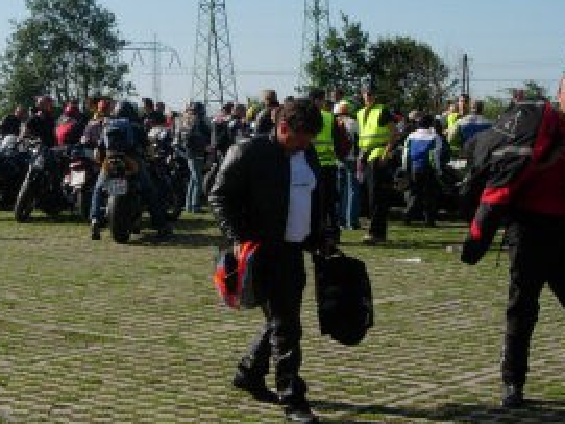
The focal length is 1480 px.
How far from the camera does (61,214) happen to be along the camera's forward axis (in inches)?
849

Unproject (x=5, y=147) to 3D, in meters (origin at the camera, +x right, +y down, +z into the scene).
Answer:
(-3.93, -0.91, 20.76)

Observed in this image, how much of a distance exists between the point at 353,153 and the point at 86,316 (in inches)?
317

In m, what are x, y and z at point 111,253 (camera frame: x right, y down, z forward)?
(-1.83, 0.45, 15.81)

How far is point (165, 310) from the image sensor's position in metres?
11.3

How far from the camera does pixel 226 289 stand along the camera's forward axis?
770cm

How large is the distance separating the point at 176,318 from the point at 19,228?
8.75 m

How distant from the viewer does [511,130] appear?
7874mm

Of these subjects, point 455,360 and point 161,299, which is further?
point 161,299

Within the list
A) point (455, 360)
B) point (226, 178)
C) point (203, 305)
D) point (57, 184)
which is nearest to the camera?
point (226, 178)

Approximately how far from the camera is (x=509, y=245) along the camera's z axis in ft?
25.7

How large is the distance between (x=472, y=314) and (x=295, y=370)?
4040 millimetres

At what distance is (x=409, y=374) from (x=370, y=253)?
23.4 feet

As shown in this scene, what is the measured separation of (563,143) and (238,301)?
6.19 feet

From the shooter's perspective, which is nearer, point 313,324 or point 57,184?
point 313,324

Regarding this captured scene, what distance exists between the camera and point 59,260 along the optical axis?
15.0 metres

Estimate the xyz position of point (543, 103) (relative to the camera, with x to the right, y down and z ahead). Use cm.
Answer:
(137, -57, 787)

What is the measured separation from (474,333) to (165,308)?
248 centimetres

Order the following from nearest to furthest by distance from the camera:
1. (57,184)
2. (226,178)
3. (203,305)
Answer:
1. (226,178)
2. (203,305)
3. (57,184)

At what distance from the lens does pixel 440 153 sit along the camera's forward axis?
747 inches

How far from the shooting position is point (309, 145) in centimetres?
783

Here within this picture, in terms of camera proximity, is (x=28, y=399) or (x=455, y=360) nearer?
(x=28, y=399)

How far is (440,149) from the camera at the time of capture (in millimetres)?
18913
